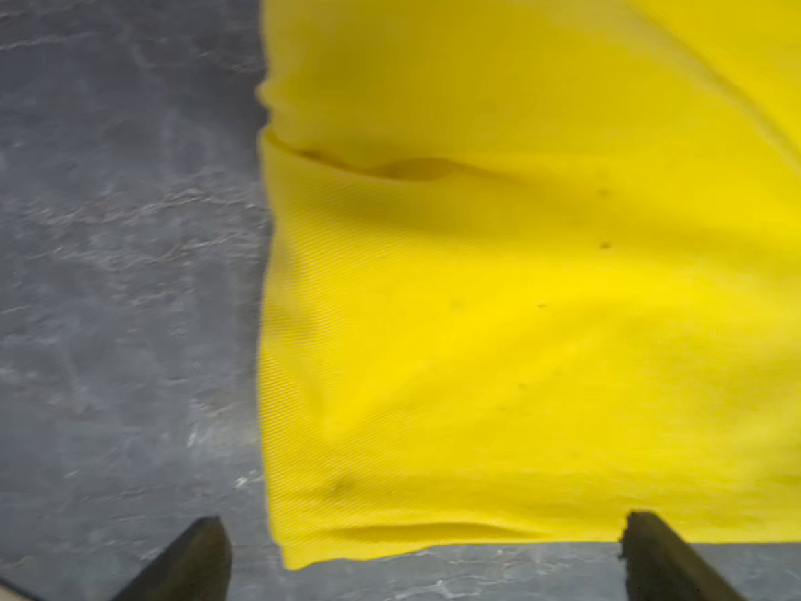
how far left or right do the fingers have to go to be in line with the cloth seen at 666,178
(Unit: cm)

Maybe 9.4 centimetres to the right.

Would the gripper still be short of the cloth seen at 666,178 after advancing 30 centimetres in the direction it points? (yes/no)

no

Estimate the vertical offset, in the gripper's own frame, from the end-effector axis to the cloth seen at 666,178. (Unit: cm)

You need 4.3 centimetres up.

